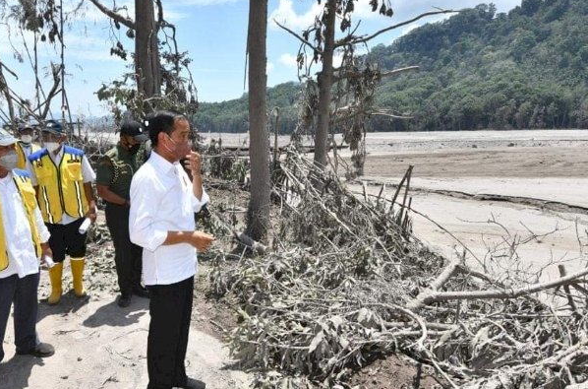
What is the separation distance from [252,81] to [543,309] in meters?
4.30

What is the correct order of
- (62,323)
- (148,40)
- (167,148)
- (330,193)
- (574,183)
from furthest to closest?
(574,183) > (148,40) > (330,193) > (62,323) > (167,148)

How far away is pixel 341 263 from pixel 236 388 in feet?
6.40

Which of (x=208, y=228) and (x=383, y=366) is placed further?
(x=208, y=228)

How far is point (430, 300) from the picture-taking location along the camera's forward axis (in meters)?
3.84

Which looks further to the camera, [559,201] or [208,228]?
[559,201]

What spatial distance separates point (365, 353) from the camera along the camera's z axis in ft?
11.5

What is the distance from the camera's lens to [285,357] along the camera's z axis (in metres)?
3.41

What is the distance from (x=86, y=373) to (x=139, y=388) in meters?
0.50

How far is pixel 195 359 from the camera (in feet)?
12.1

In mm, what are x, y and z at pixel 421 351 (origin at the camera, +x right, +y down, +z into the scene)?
(869, 1067, 3319)

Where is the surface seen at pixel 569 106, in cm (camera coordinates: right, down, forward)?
(3461, -1097, 6171)

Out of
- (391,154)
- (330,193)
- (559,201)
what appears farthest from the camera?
(391,154)

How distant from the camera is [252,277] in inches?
188

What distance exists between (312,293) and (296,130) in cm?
535

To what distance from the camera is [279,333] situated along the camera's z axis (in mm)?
3572

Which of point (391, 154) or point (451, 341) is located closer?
point (451, 341)

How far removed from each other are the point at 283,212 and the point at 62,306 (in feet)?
9.41

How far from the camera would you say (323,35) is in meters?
9.02

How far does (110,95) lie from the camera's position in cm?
788

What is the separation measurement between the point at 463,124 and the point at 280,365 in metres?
70.8

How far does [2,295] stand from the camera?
3270 mm

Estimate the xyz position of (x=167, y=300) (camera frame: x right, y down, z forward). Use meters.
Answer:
(-0.70, 0.59, 2.69)
